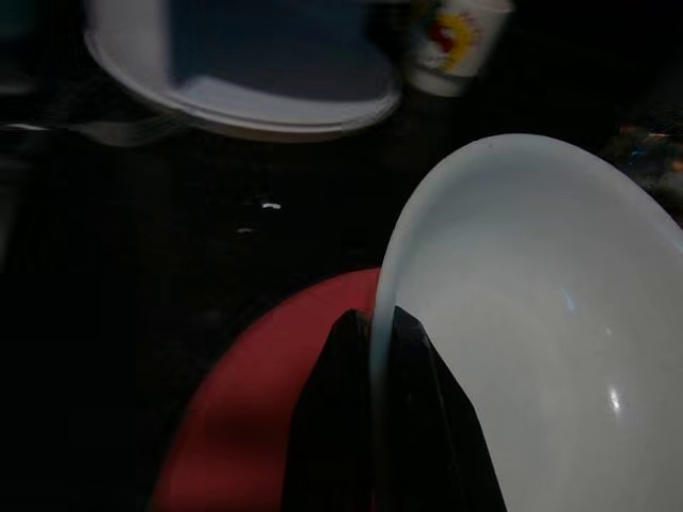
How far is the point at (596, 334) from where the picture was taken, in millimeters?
Roughly 147 millimeters.
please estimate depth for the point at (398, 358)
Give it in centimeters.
It's roughly 8.0 centimeters from the lens.
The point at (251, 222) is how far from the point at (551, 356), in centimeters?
They're about 16.3 centimeters apart.
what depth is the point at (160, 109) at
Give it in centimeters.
It's roughly 27.1 centimeters from the lens.
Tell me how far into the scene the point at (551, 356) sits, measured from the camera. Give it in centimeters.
14.6 centimeters from the camera.
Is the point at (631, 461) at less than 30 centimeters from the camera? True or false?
true
